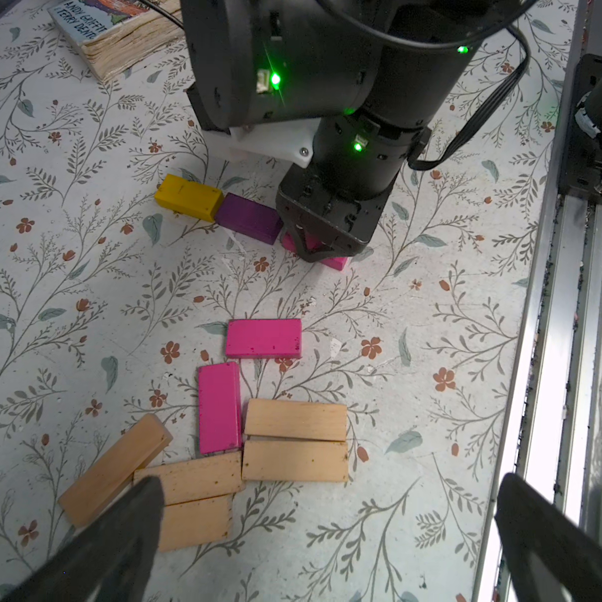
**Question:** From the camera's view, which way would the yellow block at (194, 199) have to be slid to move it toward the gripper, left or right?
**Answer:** right

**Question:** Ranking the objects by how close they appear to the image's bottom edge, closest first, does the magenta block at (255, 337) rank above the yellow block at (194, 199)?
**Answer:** yes

